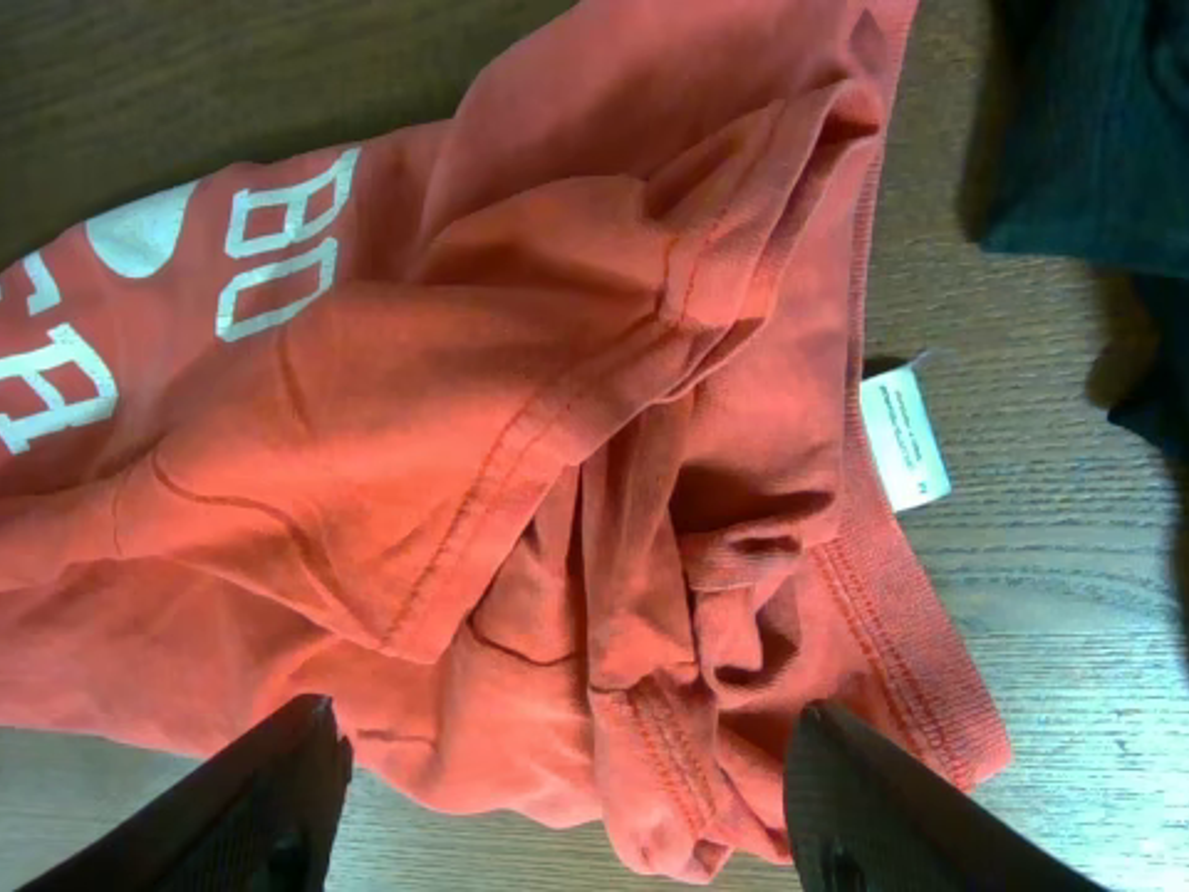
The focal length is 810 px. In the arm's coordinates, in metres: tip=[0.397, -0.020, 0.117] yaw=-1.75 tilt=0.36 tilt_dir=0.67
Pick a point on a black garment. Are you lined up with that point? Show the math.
Black garment: at (1182, 139)
Spot straight below the gripper: (663, 547)
Offset right in the image ≈ 0.092 m
Offset up in the image ≈ 0.081 m
Image right, in the arm's axes = (cos(yaw), sin(yaw)) = (cos(-1.75), sin(-1.75)) = (-0.178, -0.984)
Image up, in the arm's axes = (-sin(yaw), cos(yaw)) = (0.984, -0.178)
Move = offset right × image right + offset up × image up = 0.092 × (-0.178, -0.984) + 0.081 × (0.984, -0.178) = (0.063, -0.105) m
Target = tip + move = (0.397, -0.020) + (0.063, -0.105) = (0.460, -0.125) m
Distance to move = √(0.063² + (-0.105)²) = 0.122 m
Lined up (within 0.02 m)? 0.122 ≥ 0.02, so no
